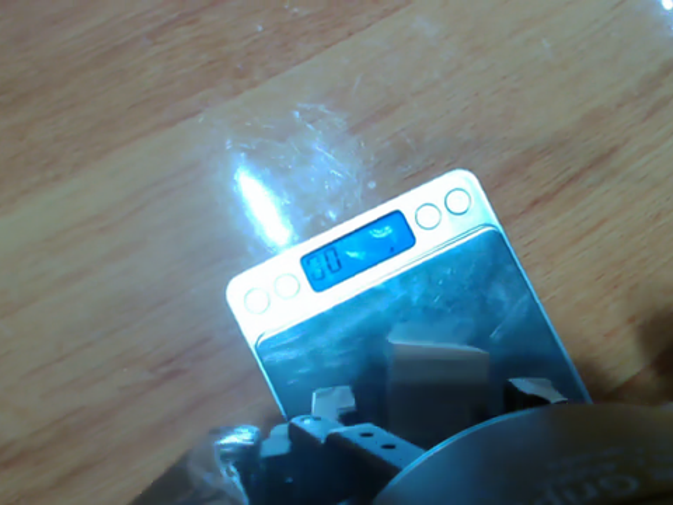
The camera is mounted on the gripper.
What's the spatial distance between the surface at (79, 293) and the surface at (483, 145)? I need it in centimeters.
18.5 cm
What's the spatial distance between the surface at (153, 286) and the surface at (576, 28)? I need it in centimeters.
21.6 cm
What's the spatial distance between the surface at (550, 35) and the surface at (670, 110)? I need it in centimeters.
6.2 cm
